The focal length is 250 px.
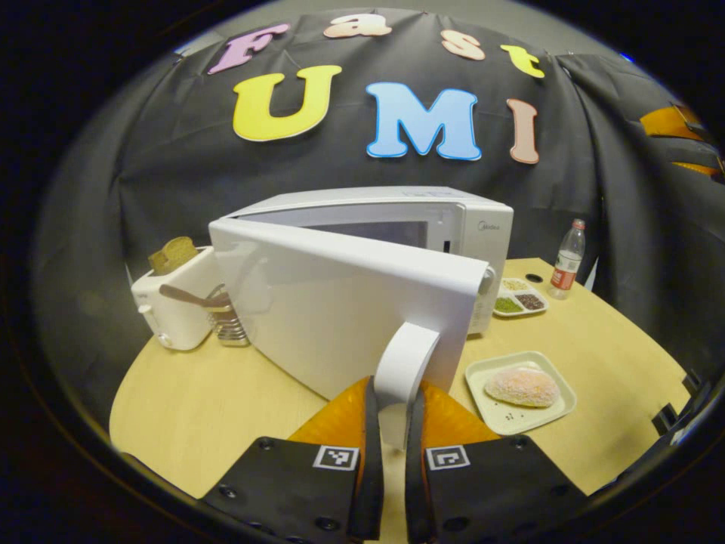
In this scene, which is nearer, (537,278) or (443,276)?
(443,276)

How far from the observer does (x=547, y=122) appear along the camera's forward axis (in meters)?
0.554

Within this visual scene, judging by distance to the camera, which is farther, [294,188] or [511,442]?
[294,188]

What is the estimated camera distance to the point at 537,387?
0.786ft

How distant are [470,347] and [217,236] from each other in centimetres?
46.5

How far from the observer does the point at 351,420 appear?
0.294 feet

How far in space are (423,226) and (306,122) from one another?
0.565 metres

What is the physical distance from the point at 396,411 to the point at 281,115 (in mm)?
820

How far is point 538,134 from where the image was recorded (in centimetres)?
59.0

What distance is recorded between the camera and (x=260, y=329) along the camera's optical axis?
0.321m

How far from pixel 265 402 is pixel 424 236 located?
381mm

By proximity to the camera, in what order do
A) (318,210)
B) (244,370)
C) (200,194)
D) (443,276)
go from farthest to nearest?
1. (200,194)
2. (244,370)
3. (318,210)
4. (443,276)

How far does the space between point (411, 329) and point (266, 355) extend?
34.0 centimetres

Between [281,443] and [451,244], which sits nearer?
[281,443]

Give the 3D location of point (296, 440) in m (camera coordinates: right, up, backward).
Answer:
(-0.030, -0.077, -0.073)

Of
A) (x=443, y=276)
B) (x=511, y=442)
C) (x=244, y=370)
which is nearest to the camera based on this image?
(x=511, y=442)

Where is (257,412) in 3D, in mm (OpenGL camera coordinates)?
(-167, -236, -282)

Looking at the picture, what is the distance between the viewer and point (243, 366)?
377 millimetres

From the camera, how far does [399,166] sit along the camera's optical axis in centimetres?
68.1

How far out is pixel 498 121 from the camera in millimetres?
592

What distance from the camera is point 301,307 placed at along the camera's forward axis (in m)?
0.205

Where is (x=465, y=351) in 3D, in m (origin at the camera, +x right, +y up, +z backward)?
(0.182, -0.164, -0.385)

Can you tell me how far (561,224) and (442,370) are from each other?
1.023 m
